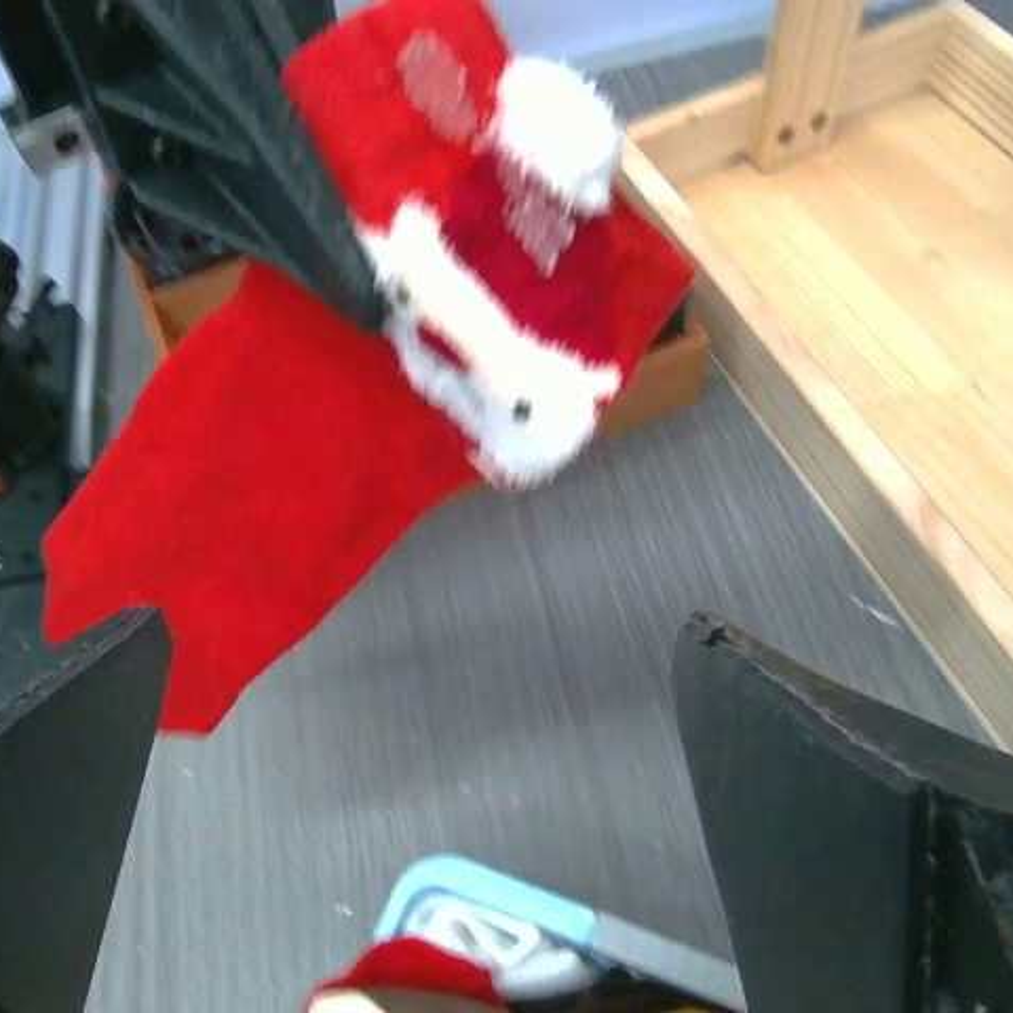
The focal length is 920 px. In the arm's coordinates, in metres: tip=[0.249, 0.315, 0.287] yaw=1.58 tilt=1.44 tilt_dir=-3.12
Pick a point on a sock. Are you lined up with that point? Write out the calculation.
Sock: at (281, 459)
Where the gripper would land if lowered straight down: (485, 867)
Error right in the picture ≈ -0.036 m
Error up in the picture ≈ 0.064 m
Picture right, in the arm's axes = (cos(yaw), sin(yaw)) = (cos(1.58), sin(1.58)) = (-0.009, 1.000)
Picture up, in the arm's axes = (-sin(yaw), cos(yaw)) = (-1.000, -0.009)
Move = error right * picture right + error up * picture up = -0.036 * (-0.009, 1.000) + 0.064 * (-1.000, -0.009) = (-0.064, -0.037) m
Goal = tip + move = (0.249, 0.315) + (-0.064, -0.037) = (0.185, 0.278) m
Distance to move = sqrt((-0.064)^2 + (-0.037)^2) = 0.074 m
Lined up (within 0.02 m)? 0.074 >= 0.02, so no
